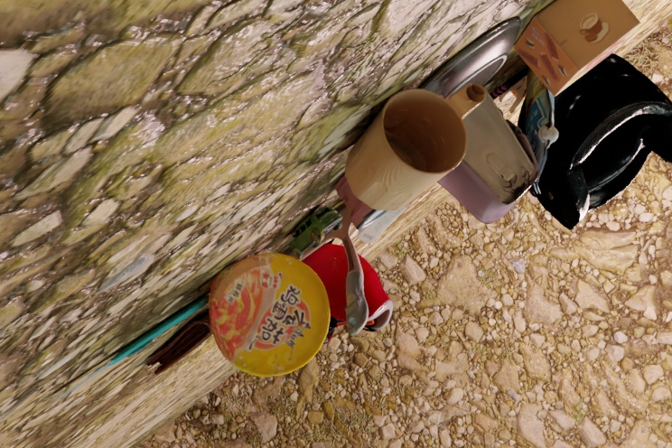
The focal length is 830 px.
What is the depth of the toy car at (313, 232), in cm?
102.7
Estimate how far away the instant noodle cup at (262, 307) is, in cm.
97.8
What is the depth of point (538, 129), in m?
1.060
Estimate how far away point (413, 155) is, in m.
0.740
